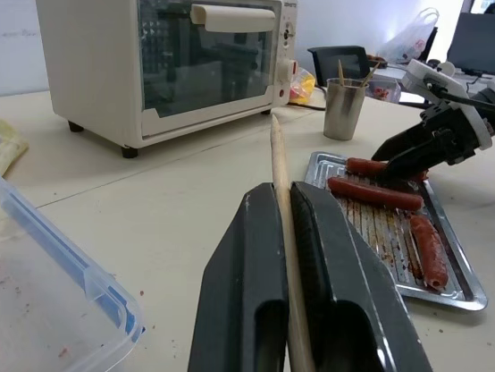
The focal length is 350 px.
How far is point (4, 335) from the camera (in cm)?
19.4
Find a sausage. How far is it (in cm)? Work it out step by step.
Position in the image: (352, 190)
Edges: (327, 183), (421, 205)
Apparent span = √((421 - 327)² + (205 - 183)²) = 97 px
Actual span ≈ 9.4 cm
Depth = focal length × actual span / apparent span = 350 × 9.4 / 97 = 33.9 cm
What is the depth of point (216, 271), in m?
0.068
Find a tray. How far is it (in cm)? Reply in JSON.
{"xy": [384, 227], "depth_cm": 32.0}
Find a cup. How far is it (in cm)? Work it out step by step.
Position in the image: (344, 99)
Edges: (342, 139), (347, 78)
Apparent span = √((347 - 342)² + (139 - 78)²) = 61 px
Actual span ≈ 9.9 cm
Depth = focal length × actual span / apparent span = 350 × 9.9 / 61 = 56.8 cm
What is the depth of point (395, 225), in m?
0.324
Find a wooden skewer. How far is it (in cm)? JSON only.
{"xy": [303, 368], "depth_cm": 6.4}
